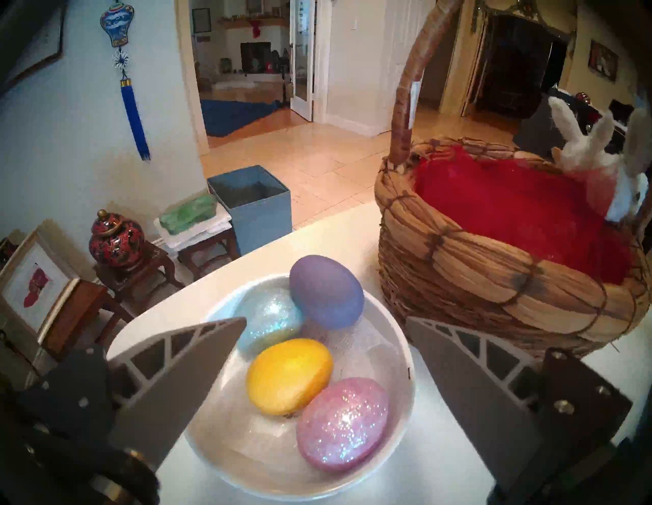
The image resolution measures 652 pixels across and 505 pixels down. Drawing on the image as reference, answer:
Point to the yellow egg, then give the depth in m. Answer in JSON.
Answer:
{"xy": [289, 376], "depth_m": 0.133}

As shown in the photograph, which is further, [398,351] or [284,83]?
[284,83]

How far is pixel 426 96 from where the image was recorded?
4298 mm

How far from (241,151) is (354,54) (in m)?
1.64

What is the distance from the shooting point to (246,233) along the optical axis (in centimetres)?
120.9

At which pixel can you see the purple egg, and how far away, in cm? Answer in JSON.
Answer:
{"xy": [326, 292], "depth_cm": 14.5}

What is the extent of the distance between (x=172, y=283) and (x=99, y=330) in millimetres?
373

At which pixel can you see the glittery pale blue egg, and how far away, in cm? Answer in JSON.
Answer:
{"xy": [268, 317], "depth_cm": 15.7}

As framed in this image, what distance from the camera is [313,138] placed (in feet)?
9.10

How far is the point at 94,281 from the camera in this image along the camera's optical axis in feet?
3.20

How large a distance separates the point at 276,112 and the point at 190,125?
3.00 metres

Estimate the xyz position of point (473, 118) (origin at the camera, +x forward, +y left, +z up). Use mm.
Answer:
(4188, -2742, 2507)

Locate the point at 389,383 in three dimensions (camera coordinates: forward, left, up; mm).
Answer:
(144, -39, -79)

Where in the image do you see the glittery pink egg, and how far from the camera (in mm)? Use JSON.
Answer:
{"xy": [342, 423], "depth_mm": 116}

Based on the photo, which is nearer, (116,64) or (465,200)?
(465,200)

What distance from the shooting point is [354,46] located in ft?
7.92

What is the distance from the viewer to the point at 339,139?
2.79m

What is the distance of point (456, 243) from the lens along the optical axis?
0.384 feet

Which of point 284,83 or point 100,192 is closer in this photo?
point 100,192

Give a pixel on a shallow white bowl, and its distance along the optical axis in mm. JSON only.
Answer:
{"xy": [398, 356], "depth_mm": 148}

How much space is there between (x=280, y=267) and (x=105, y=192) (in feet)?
3.65

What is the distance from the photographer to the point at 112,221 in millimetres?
790
